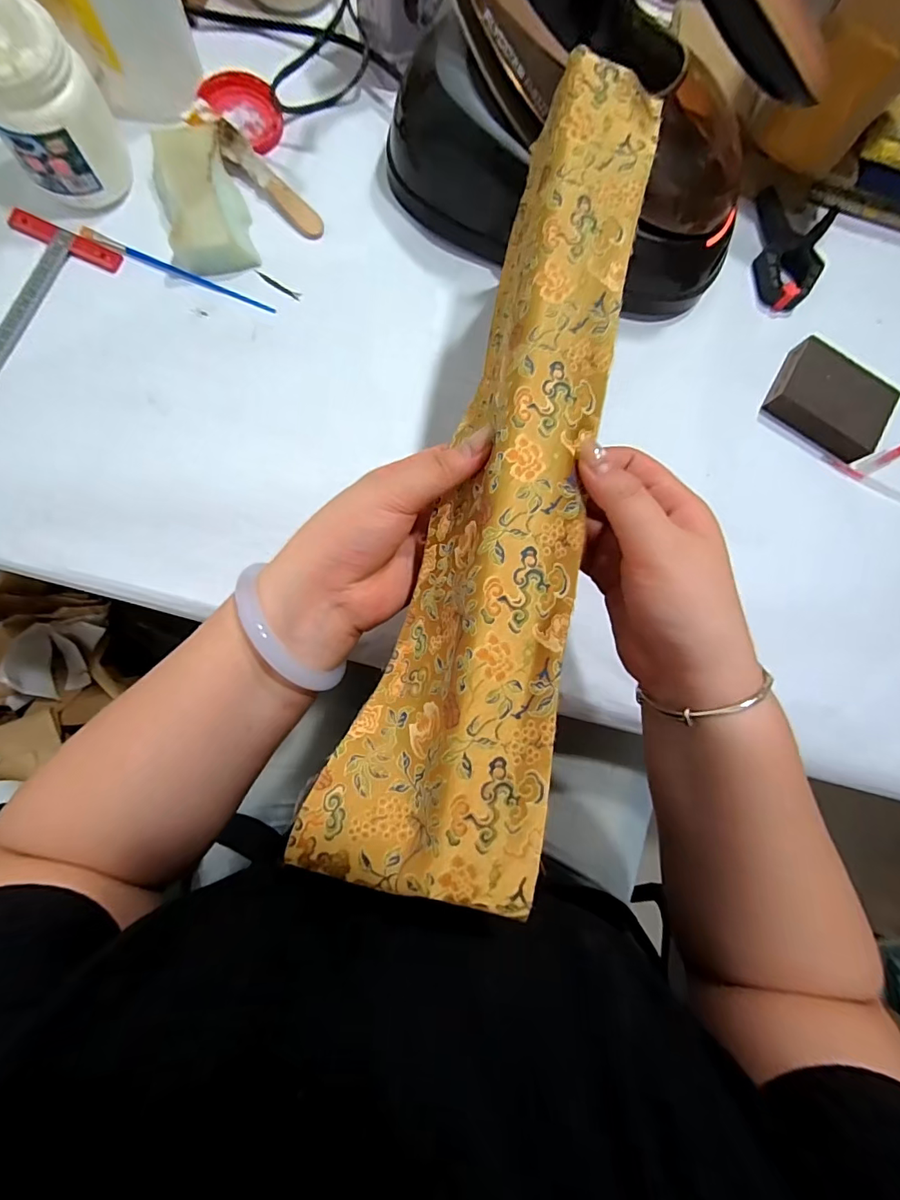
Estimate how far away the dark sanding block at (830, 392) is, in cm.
43.6
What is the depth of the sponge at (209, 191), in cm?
39.0
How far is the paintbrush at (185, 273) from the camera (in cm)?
40.0
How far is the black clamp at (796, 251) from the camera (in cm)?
45.1
